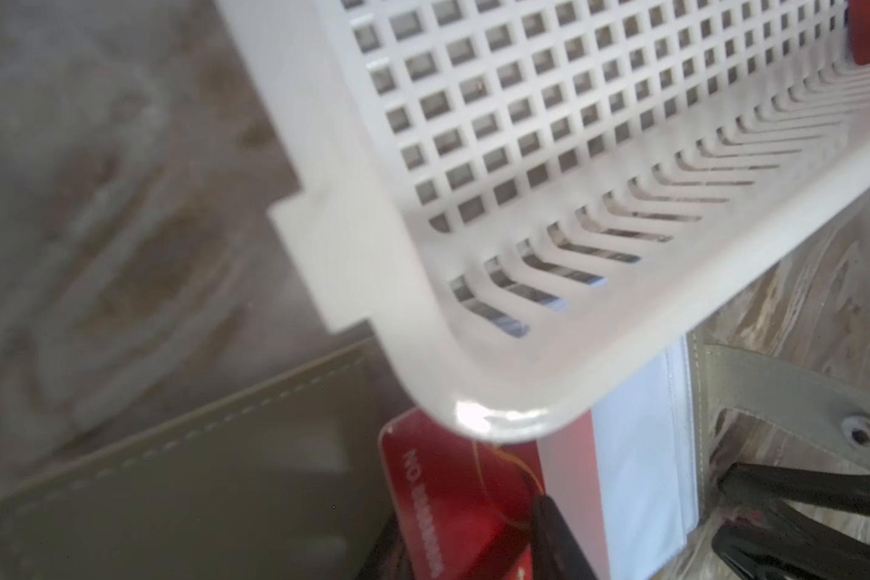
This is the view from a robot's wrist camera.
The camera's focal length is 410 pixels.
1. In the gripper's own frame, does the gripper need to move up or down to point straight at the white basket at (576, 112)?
up
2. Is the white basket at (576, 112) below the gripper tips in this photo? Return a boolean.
false
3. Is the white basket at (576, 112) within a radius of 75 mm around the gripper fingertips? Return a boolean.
false
